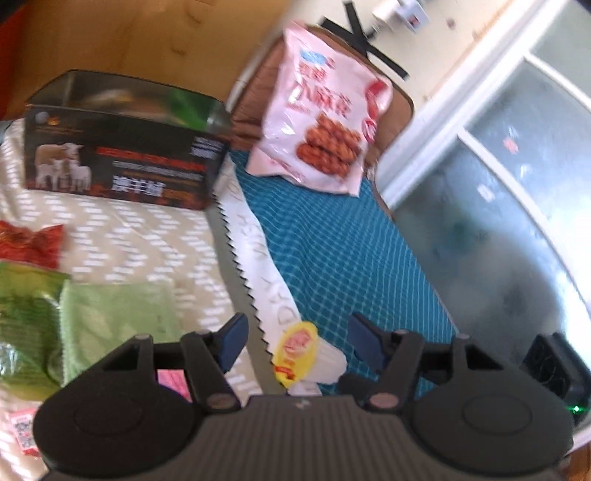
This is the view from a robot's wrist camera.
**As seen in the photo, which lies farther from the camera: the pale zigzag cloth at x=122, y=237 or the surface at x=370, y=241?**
The surface at x=370, y=241.

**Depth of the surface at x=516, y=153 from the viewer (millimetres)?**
394 millimetres.

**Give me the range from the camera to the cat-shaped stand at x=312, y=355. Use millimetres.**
I don't see a cat-shaped stand.

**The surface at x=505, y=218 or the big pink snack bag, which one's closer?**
The big pink snack bag.

